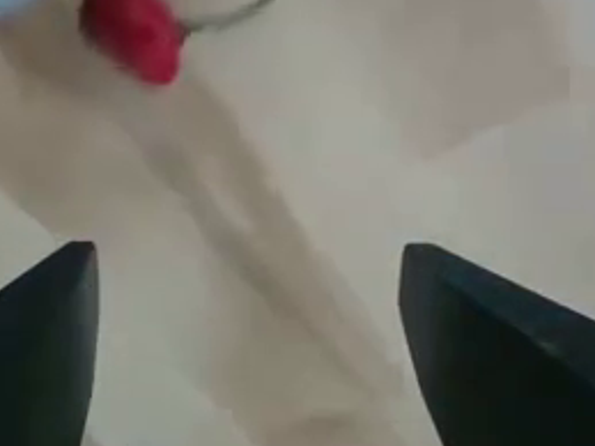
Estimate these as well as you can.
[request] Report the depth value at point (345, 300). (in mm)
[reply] about 219 millimetres
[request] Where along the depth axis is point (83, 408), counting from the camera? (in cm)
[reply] about 9.5 centimetres
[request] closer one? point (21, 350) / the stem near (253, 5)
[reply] point (21, 350)
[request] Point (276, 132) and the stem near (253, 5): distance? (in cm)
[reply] about 3.3 centimetres
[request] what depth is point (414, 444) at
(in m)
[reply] about 0.270 metres
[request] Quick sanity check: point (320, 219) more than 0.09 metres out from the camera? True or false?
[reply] true
